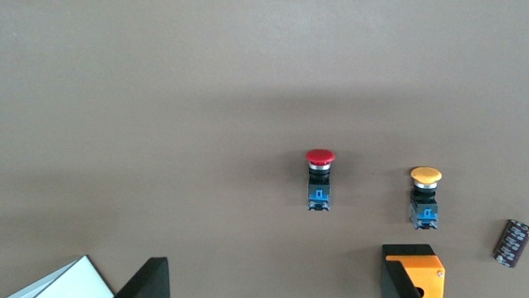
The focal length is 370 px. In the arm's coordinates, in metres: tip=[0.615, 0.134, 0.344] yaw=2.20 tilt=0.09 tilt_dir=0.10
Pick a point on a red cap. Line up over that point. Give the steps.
Red cap: pixel (320, 158)
Going straight down, the gripper lands at: (303, 132)
Offset right in the image: about 0.023 m
Offset up in the image: about -0.030 m
Image right, in the arm's axes = (cos(yaw), sin(yaw)) = (cos(2.20), sin(2.20)) = (-0.589, 0.808)
Image up, in the arm's axes = (-sin(yaw), cos(yaw)) = (-0.808, -0.589)
Move = offset right * image right + offset up * image up = 0.023 * (-0.589, 0.808) + (-0.030) * (-0.808, -0.589) = (0.011, 0.036) m
New position = tip + move = (0.615, 0.134) + (0.011, 0.036) = (0.626, 0.170) m
Distance to move = sqrt(0.011^2 + 0.036^2) = 0.038 m
Lined up to begin with (within 0.02 m)? 0.038 >= 0.02, so no
